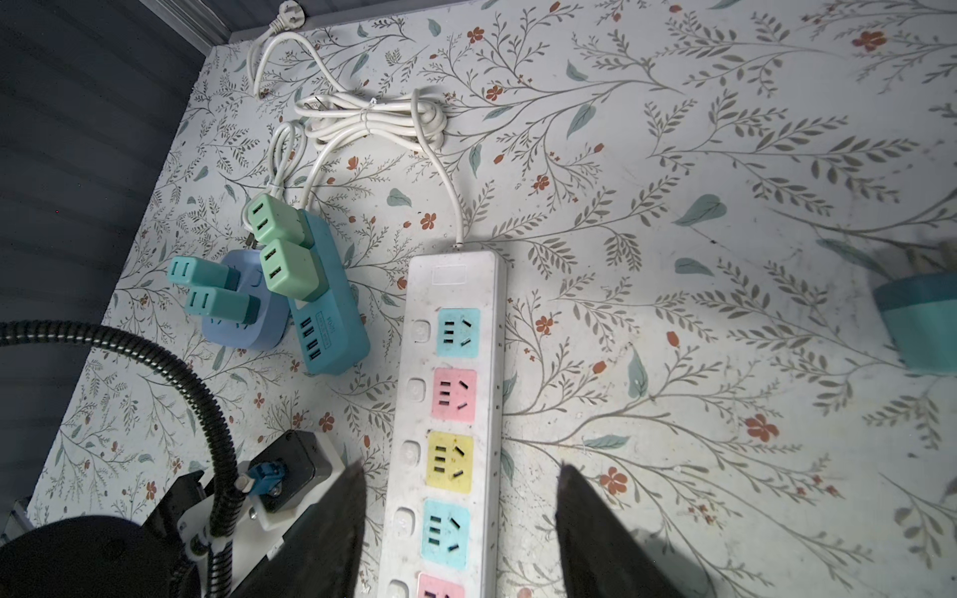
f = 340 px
Operator: Does the ray from the fingers go within 1.4 inches of the power strip near x=450, y=387?
[A] Yes [B] No
Robot: [B] No
Operator: how far is the power strip near x=450, y=387 in front of gripper along the direction its pointing
[A] 20 inches [B] 5 inches [C] 10 inches
Robot: [B] 5 inches
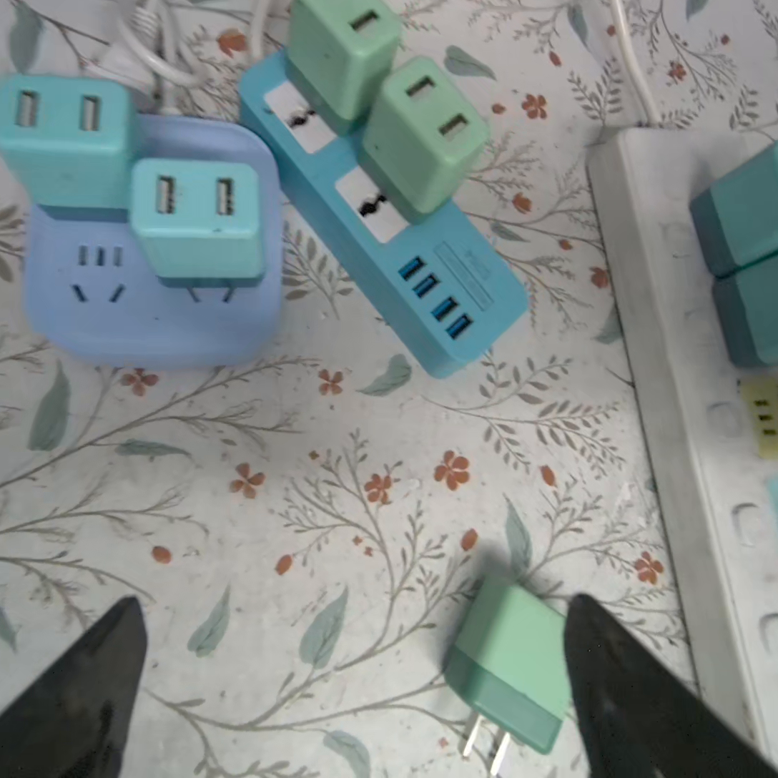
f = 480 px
Operator: how far is the green plug near x=508, y=669 in front of gripper along the direction its pointing
[A] 1 inch [B] 2 inches [C] 4 inches [D] 9 inches
Robot: [B] 2 inches
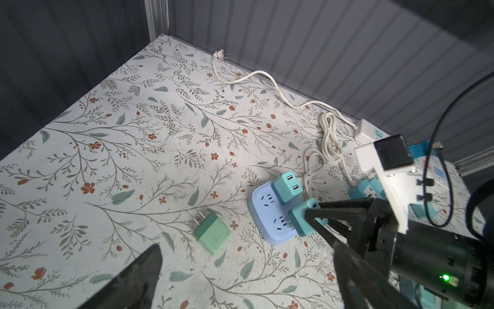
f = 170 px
Operator: how far is the green charger near x=212, y=234 in front of gripper along the direction its pointing
[A] 5 inches [B] 10 inches [C] 20 inches [D] 2 inches
Robot: [A] 5 inches
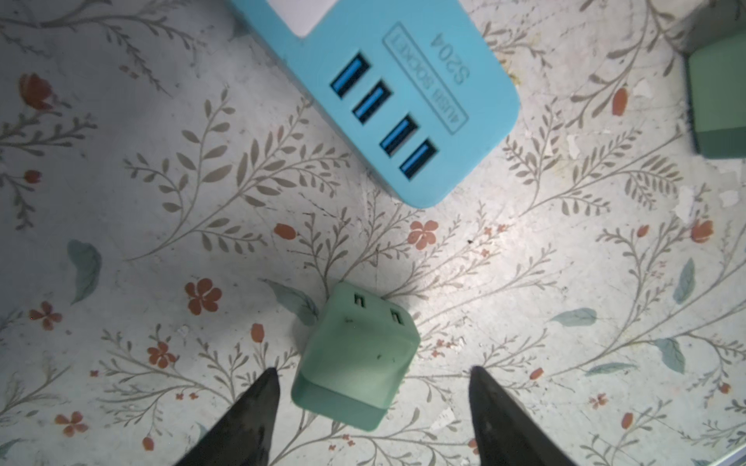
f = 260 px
Operator: how far is the blue power strip near x=403, y=101 in front of gripper along the direction its pointing
Use inches. Roughly is fine.
Robot: 1 inch.
